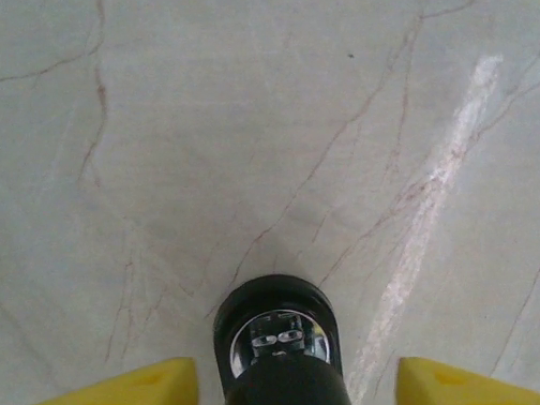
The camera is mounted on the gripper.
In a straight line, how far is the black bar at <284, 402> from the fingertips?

It measures 1.7 cm.

